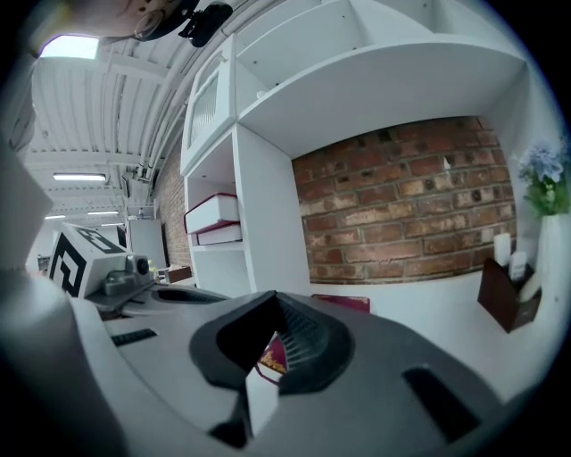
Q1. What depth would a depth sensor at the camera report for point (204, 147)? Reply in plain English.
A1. 285 mm from the camera.

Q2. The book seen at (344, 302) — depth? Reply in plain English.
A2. Roughly 316 mm.

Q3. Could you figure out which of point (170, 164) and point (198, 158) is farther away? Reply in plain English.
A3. It's point (170, 164).

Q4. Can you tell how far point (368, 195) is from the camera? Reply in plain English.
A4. 362 mm or so.

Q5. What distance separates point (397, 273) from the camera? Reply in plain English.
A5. It's about 321 mm away.

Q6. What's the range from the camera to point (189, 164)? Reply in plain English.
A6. The depth is 339 mm.

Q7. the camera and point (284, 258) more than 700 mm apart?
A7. No.

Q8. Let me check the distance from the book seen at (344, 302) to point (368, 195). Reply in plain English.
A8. Straight line: 314 mm.

